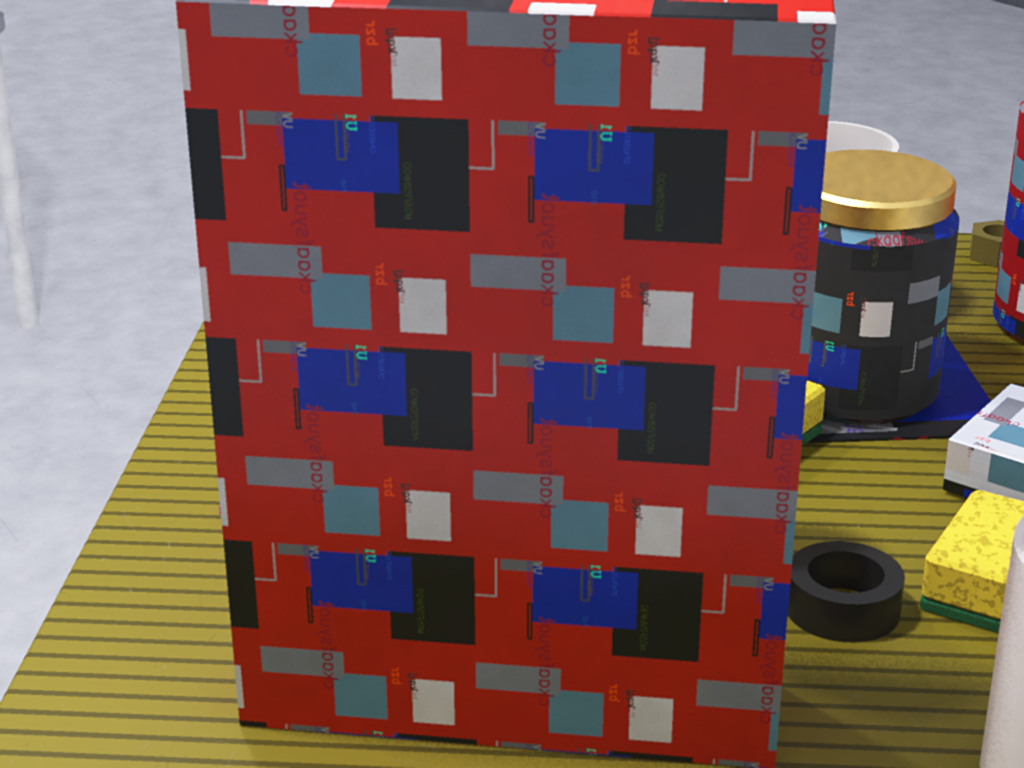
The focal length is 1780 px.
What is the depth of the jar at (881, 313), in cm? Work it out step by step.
True size ≈ 13.8 cm
Endpoints: (873, 424), (895, 152)
Apparent size = sqrt((895 - 873)^2 + (424 - 152)^2) = 273 px
Distance = focal length * true size / apparent size = 1780 * 13.8 / 273 = 90.0 cm
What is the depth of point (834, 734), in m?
0.68
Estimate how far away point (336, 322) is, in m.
0.60
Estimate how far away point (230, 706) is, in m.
0.70
